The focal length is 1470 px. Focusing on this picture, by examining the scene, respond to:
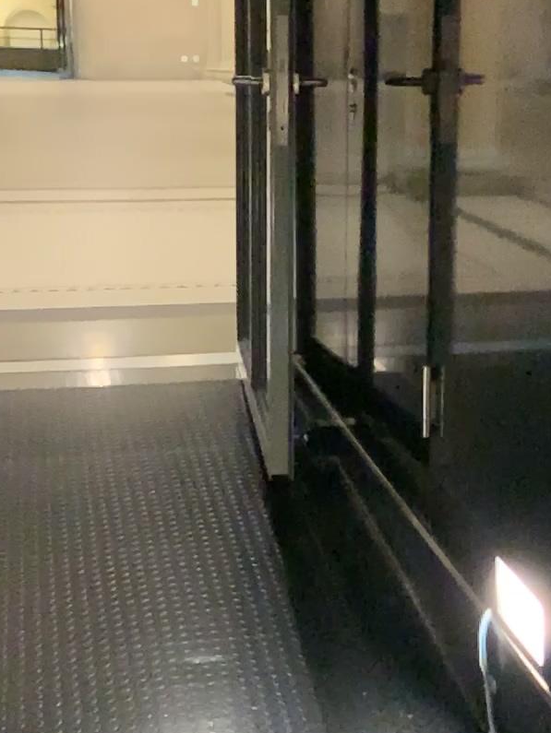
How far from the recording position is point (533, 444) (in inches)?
100

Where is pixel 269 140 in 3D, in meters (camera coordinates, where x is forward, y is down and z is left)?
(4.30, -0.66, 0.01)

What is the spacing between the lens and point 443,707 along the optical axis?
294 cm

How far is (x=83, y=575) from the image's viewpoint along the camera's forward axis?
11.7ft

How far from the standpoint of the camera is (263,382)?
4404 mm

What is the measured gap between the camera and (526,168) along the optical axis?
96.3 inches

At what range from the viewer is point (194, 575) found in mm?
3573

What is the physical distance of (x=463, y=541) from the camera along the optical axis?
2.99 meters

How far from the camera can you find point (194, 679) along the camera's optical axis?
120 inches

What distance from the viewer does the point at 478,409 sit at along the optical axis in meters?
2.88
